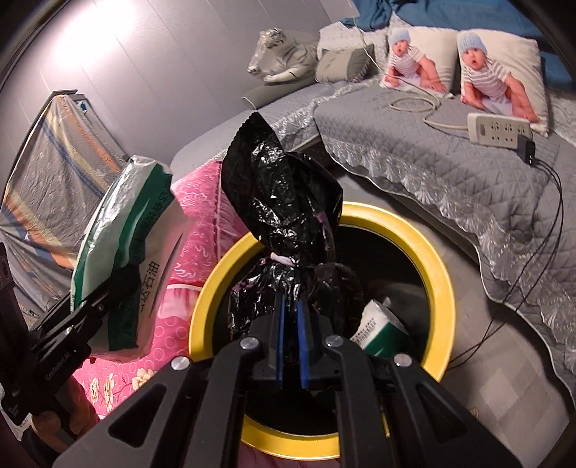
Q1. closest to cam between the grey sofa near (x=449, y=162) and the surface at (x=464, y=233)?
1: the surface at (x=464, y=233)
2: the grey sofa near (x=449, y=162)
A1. 2

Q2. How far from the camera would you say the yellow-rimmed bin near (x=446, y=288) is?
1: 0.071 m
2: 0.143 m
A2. 2

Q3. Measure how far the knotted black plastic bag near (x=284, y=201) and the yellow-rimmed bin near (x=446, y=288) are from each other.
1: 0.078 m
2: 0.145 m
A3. 2

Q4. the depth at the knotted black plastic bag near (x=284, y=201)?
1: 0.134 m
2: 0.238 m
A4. 1

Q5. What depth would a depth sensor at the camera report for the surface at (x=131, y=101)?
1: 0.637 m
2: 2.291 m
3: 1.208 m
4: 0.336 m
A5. 3

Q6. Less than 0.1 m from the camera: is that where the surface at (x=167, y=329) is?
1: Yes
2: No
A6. 2

